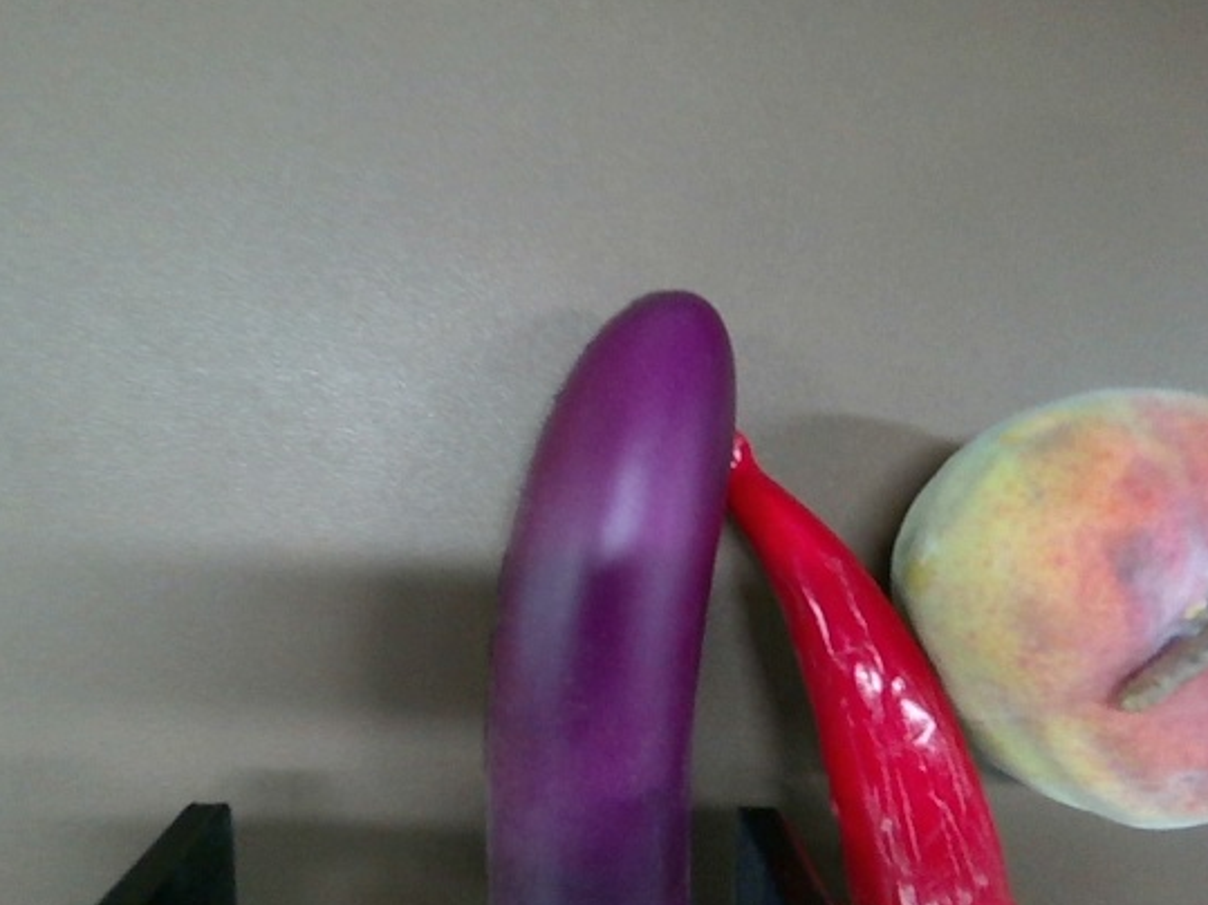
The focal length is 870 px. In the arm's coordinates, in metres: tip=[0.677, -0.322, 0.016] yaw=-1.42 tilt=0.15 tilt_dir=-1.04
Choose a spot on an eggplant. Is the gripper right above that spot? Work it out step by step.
Eggplant: at (608, 668)
Going straight down, the gripper lands at: (485, 826)
Offset right in the picture ≈ 0.020 m
Offset up in the picture ≈ 0.034 m
Picture right, in the arm's axes = (cos(yaw), sin(yaw)) = (cos(-1.42), sin(-1.42)) = (0.150, -0.989)
Picture up, in the arm's axes = (-sin(yaw), cos(yaw)) = (0.989, 0.150)
Move = offset right × picture right + offset up × picture up = 0.020 × (0.150, -0.989) + 0.034 × (0.989, 0.150) = (0.037, -0.015) m
Goal = tip + move = (0.677, -0.322) + (0.037, -0.015) = (0.714, -0.337) m
Length of the move = √(0.037² + (-0.015)²) = 0.040 m
Lined up (within 0.02 m)? 0.040 ≥ 0.02, so no
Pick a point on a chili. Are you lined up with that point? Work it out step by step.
Chili: at (893, 711)
Going straight down, the gripper lands at: (485, 826)
Offset right in the picture ≈ 0.073 m
Offset up in the picture ≈ 0.022 m
Picture right, in the arm's axes = (cos(yaw), sin(yaw)) = (cos(-1.42), sin(-1.42)) = (0.150, -0.989)
Picture up, in the arm's axes = (-sin(yaw), cos(yaw)) = (0.989, 0.150)
Move = offset right × picture right + offset up × picture up = 0.073 × (0.150, -0.989) + 0.022 × (0.989, 0.150) = (0.033, -0.069) m
Goal = tip + move = (0.677, -0.322) + (0.033, -0.069) = (0.710, -0.391) m
Length of the move = √(0.033² + (-0.069)²) = 0.076 m
Lined up (within 0.02 m)? 0.076 ≥ 0.02, so no
